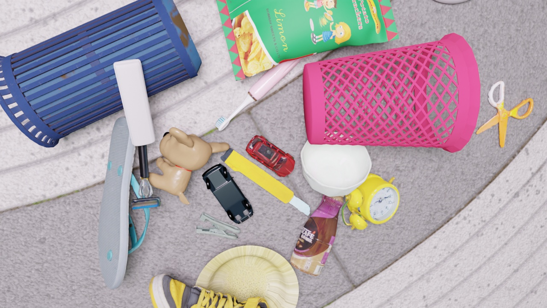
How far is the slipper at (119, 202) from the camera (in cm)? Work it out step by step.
Edge pixels: (121, 117), (110, 288)
Physical size across the view ~ 27.7 cm
Size in the image = sqrt((121 - 110)**2 + (288 - 117)**2) = 171 px
Focal length ~ 390 px
Depth = focal length * physical size / size in the image = 390 * 27.7 / 171 = 63.2 cm
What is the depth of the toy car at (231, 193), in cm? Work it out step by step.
Edge pixels: (210, 168), (245, 220)
Physical size across the view ~ 10.8 cm
Size in the image = sqrt((245 - 210)**2 + (220 - 168)**2) = 63 px
Depth = focal length * physical size / size in the image = 390 * 10.8 / 63 = 66.9 cm
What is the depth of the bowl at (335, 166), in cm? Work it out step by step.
Edge pixels: (301, 166), (371, 166)
Physical size across the view ~ 11.9 cm
Size in the image = 371 - 301 = 70 px
Depth = focal length * physical size / size in the image = 390 * 11.9 / 70 = 66.3 cm
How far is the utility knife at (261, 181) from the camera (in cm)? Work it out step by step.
Edge pixels: (224, 154), (310, 212)
Physical size across the view ~ 18.1 cm
Size in the image = sqrt((310 - 224)**2 + (212 - 154)**2) = 104 px
Depth = focal length * physical size / size in the image = 390 * 18.1 / 104 = 67.9 cm
